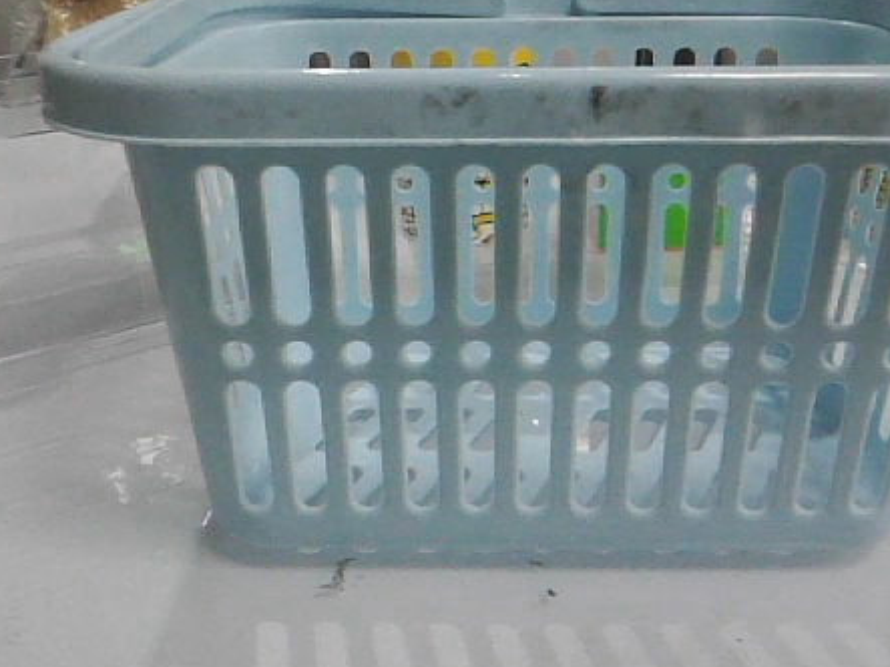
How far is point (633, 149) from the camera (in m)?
0.283
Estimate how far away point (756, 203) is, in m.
0.289
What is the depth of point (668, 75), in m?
0.256
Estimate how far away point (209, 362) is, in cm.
31.9
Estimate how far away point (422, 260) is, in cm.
30.1
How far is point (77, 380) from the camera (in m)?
0.490
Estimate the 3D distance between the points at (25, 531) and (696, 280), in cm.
26.9
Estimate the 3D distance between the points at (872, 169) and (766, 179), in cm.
3.1
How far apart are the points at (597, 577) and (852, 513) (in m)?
0.092
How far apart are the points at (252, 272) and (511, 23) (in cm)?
21.9
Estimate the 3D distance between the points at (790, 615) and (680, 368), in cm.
9.7
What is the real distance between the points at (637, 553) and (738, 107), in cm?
17.8
